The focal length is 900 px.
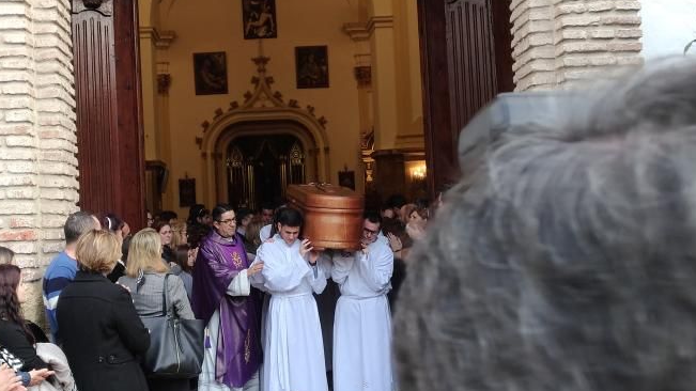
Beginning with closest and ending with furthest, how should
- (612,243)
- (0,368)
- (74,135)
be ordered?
(612,243)
(0,368)
(74,135)

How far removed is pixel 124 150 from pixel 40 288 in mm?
2808

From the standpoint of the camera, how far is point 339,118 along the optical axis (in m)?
22.9

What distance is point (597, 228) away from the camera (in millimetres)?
552

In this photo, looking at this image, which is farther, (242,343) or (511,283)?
(242,343)

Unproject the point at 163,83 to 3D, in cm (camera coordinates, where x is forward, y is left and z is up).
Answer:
(2194, 457, 276)

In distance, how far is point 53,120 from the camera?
6.11 metres

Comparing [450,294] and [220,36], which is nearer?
[450,294]

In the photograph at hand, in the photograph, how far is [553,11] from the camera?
615cm

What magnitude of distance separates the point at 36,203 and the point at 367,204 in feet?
36.8

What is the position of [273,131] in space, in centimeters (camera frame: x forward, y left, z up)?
(2365, 198, 168)

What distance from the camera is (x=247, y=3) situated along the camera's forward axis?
22.6m

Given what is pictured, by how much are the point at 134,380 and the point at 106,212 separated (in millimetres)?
3437

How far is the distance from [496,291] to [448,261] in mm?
48

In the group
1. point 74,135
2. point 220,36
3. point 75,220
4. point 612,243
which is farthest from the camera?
point 220,36

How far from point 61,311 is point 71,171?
1974 mm

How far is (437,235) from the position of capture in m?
0.65

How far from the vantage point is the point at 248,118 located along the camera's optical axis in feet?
75.9

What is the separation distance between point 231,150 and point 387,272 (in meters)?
16.5

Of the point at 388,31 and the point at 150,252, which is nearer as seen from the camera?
the point at 150,252

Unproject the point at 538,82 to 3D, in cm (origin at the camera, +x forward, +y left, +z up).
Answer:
(624, -130, 77)

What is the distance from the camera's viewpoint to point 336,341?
767 centimetres

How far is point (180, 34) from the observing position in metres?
22.3
